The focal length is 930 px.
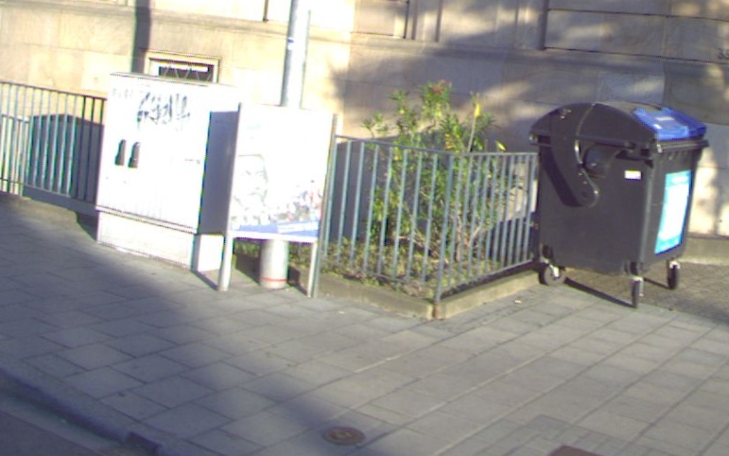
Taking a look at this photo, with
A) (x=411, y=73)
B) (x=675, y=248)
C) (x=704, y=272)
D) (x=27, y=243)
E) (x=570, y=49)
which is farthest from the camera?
(x=411, y=73)

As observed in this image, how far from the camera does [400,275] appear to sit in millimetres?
7287

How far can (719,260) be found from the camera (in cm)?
863

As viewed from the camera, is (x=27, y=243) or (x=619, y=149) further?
(x=27, y=243)

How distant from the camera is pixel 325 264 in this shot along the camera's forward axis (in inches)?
292

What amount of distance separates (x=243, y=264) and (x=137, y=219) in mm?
899

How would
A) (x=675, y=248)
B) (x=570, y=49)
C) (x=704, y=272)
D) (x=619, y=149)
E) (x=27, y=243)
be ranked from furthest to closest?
1. (x=570, y=49)
2. (x=704, y=272)
3. (x=27, y=243)
4. (x=675, y=248)
5. (x=619, y=149)

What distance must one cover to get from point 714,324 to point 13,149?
6499 mm

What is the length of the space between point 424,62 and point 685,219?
4.13m

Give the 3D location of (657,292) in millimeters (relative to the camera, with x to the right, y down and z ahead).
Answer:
(2400, 513, 7504)

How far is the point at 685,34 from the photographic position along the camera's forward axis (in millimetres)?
8826

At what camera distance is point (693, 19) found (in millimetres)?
8771

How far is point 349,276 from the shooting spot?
24.4 feet

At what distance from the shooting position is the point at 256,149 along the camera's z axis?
649 cm

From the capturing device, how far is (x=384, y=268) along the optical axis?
7.32 metres

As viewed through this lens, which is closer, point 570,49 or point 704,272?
point 704,272

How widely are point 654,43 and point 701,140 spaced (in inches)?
75.8

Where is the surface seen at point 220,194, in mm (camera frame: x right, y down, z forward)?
(-1064, -257, 7197)

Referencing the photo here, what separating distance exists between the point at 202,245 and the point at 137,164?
84 cm

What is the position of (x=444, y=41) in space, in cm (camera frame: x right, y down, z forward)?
(92, -205, 1045)

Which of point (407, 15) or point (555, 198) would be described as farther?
point (407, 15)

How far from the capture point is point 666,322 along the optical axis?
21.7ft

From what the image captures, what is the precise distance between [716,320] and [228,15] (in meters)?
6.44
